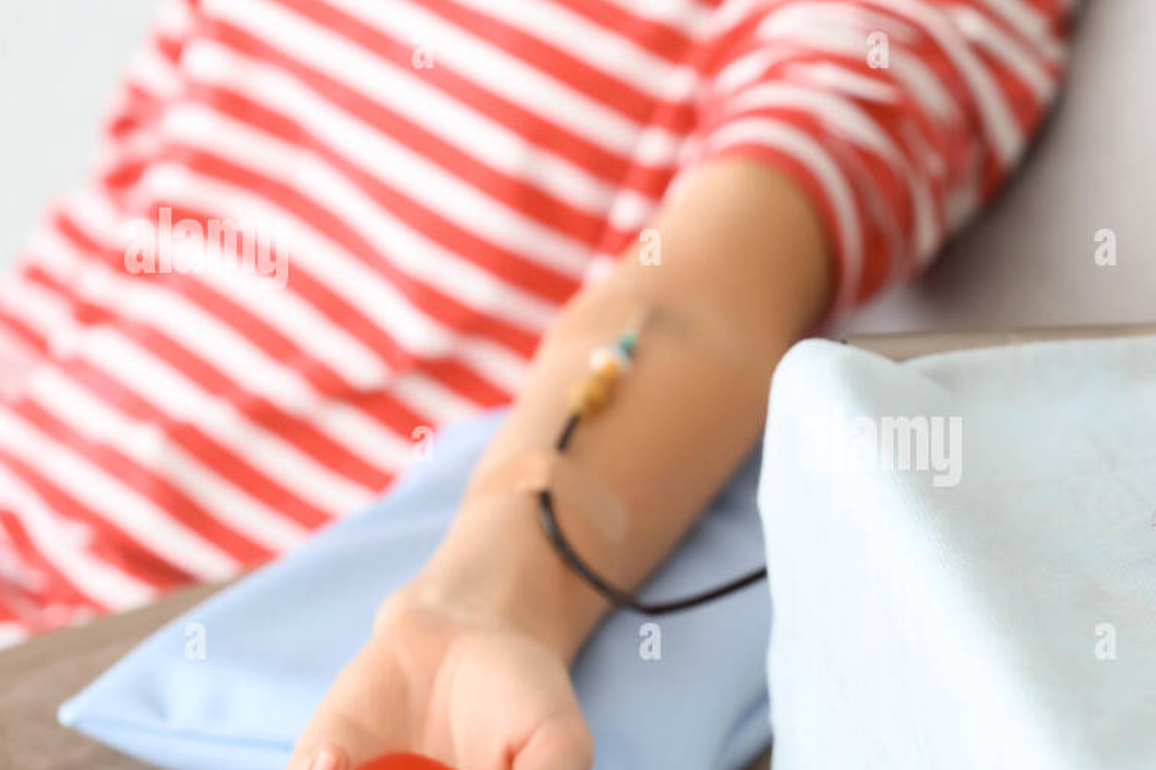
(1) Looking at this photo, what's the depth of the light blue pillow at (329,607) (cm)? No need to be exact. Leave out the unit.
Solution: 130
